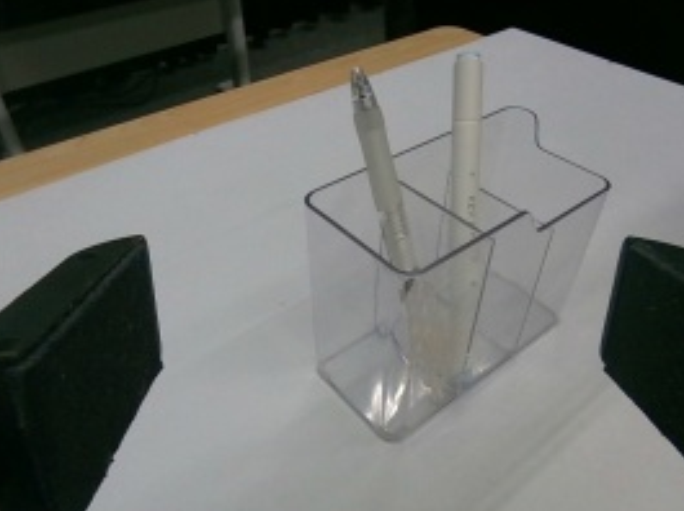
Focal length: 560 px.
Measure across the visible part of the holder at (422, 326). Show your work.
Real size ~ 14.7 cm
Edges: (315, 347), (564, 158)
Size in the image = sqrt((564 - 315)**2 + (347 - 158)**2) = 313 px
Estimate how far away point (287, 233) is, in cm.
36.8
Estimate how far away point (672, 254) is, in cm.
9.3
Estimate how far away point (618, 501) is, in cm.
23.1
